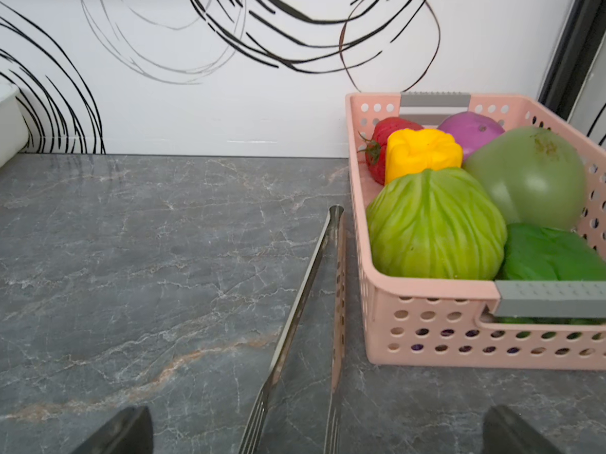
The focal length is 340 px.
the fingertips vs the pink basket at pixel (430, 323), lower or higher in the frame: Lower.
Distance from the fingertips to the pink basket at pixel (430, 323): 119 mm.
